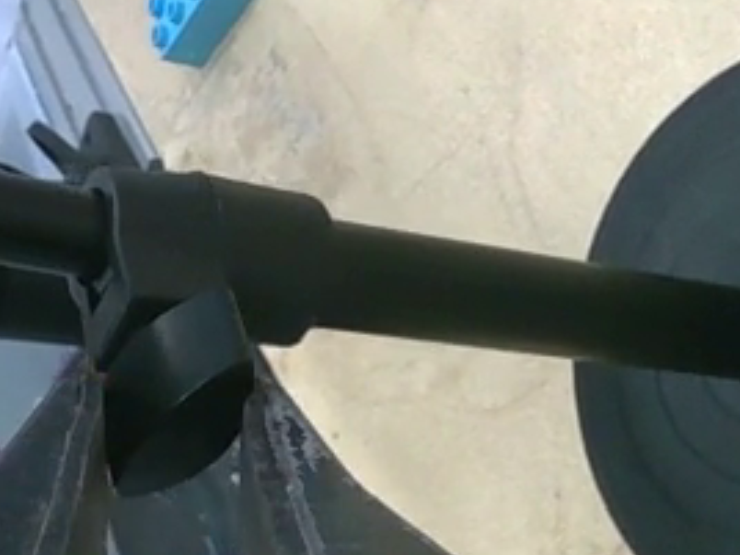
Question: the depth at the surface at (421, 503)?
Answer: 33.8 centimeters

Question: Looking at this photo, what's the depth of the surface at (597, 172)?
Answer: 29.5 centimeters

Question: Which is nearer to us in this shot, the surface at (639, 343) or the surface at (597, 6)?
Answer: the surface at (639, 343)

